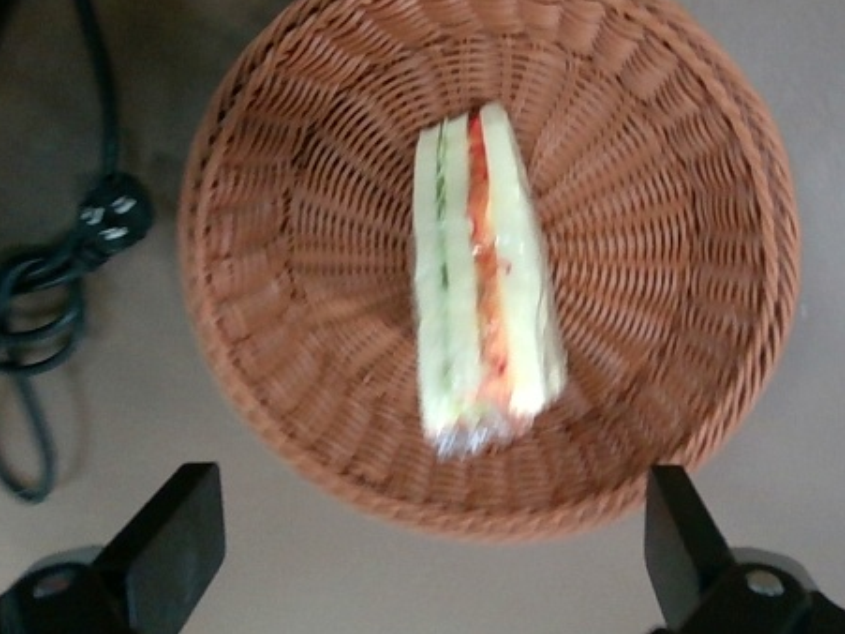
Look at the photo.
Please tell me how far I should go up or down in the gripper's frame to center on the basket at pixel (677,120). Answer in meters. It's 0.078 meters up in the gripper's frame.
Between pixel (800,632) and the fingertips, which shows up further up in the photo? In the photo, the fingertips appear further up.
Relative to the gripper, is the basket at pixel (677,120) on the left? No.
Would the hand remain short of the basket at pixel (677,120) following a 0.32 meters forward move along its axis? No.
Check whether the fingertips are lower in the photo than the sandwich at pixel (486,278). Yes.
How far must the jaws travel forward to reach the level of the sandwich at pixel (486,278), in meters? Around 0.142 meters forward.
